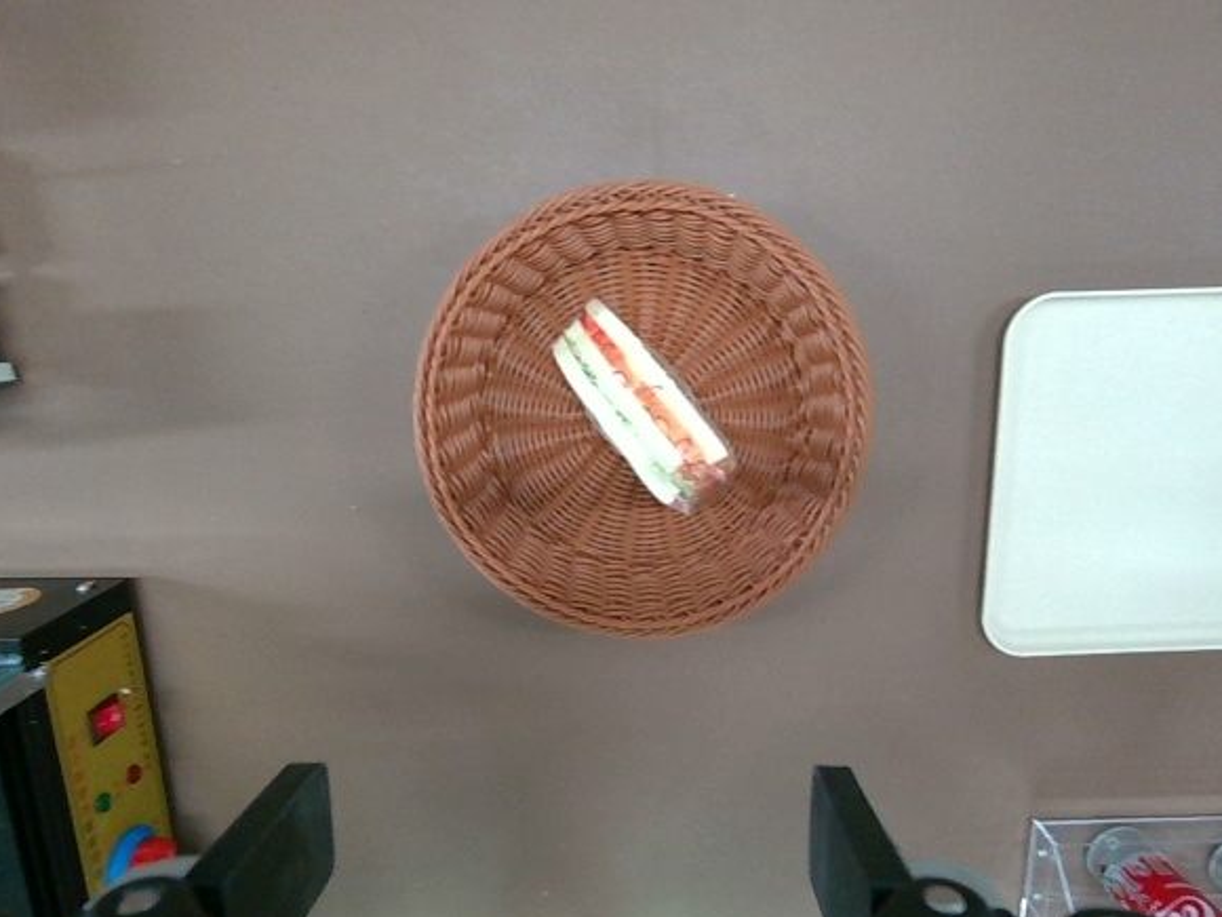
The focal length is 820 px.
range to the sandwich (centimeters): 48
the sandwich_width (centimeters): 5
